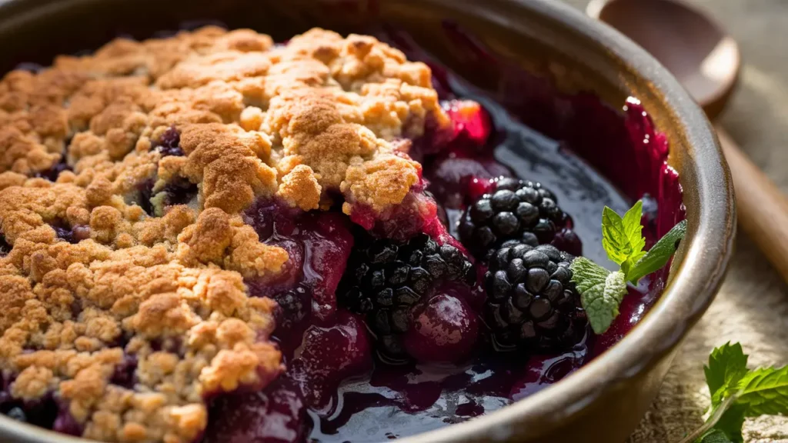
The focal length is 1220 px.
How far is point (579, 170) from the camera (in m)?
0.321
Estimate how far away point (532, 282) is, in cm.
26.1
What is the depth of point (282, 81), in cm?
29.1
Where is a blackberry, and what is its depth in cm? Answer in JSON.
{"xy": [399, 284], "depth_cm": 25.9}
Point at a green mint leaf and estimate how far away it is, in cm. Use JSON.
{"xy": [598, 291], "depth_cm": 25.7}
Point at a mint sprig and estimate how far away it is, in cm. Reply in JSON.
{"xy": [628, 260], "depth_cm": 26.4}
